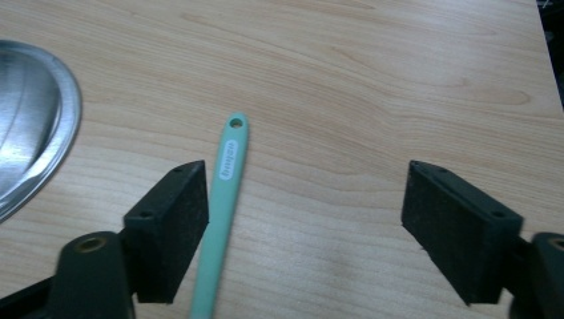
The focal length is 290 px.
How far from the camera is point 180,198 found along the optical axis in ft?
0.239

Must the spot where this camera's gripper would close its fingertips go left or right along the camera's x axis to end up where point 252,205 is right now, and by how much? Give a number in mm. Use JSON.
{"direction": "left", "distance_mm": 24}

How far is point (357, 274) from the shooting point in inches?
5.40

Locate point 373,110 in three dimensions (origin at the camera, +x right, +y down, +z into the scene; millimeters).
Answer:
(58, -31, 184)

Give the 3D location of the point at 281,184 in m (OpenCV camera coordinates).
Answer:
(0.000, 0.014, 0.157)

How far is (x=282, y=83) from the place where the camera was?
0.628 ft

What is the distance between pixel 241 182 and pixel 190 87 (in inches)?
2.99

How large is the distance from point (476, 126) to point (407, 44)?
79mm

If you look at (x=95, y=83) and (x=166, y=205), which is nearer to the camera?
(x=166, y=205)

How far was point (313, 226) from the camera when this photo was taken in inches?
5.79

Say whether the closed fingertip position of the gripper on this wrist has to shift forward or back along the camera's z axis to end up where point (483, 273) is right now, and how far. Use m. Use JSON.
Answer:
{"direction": "back", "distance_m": 0.045}

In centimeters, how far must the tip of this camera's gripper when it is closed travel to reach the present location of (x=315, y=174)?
4.9

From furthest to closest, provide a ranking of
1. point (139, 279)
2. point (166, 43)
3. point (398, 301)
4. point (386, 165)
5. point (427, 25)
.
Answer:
point (427, 25)
point (166, 43)
point (386, 165)
point (398, 301)
point (139, 279)

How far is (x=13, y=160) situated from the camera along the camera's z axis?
15.4 centimetres

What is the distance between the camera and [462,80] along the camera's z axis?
200mm

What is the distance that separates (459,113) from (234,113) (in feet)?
0.472

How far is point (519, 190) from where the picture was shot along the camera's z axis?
16.2cm

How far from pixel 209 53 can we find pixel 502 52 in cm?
21.7

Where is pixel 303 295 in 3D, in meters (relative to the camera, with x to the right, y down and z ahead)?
(0.010, 0.063, 0.132)

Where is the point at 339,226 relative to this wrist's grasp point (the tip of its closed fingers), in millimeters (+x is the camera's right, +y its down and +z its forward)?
(21, 28, 35)

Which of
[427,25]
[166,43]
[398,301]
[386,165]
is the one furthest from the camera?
[427,25]

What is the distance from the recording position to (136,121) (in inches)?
6.77

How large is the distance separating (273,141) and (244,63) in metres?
0.066

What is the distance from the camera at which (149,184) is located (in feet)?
0.505

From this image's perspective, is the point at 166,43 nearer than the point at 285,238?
No

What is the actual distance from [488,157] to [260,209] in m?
0.139
